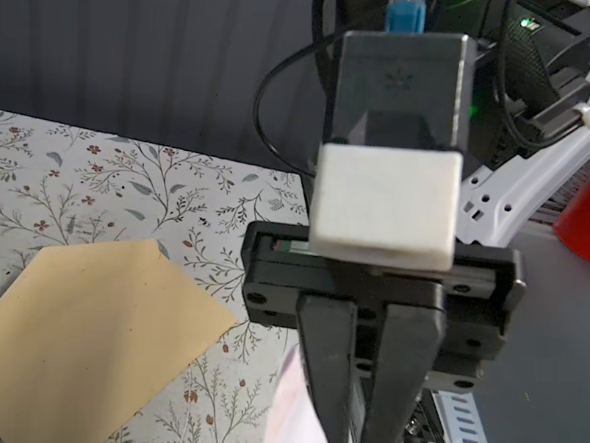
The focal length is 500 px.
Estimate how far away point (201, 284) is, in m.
0.515
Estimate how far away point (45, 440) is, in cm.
36.3
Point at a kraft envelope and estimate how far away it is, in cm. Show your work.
Location: (102, 321)
Opposite edges: (21, 273), (142, 406)
Span in pixels = √((142 − 21)² + (406 − 273)²) = 180 px
Actual span ≈ 14.7 cm
Depth = focal length × actual span ÷ span in pixels = 500 × 14.7 ÷ 180 = 40.8 cm
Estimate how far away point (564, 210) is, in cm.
78.9
